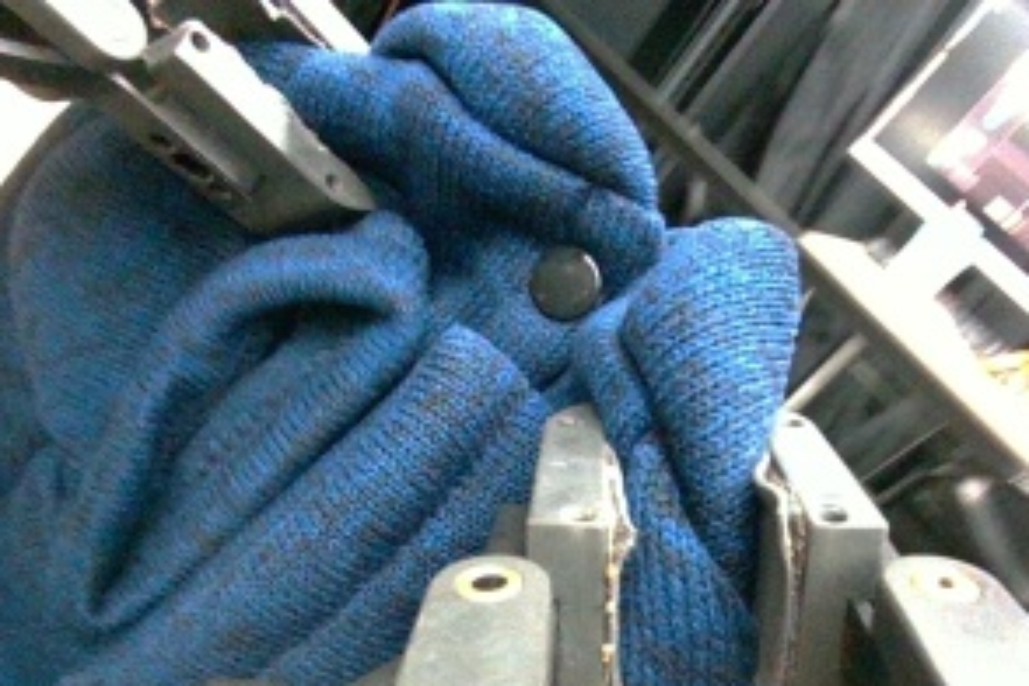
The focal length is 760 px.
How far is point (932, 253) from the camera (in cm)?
111.9
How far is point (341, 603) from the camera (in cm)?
9.8
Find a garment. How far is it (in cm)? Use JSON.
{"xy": [302, 435], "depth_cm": 11.9}
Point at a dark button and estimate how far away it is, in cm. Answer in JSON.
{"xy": [568, 278], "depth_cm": 11.9}
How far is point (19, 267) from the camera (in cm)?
13.6
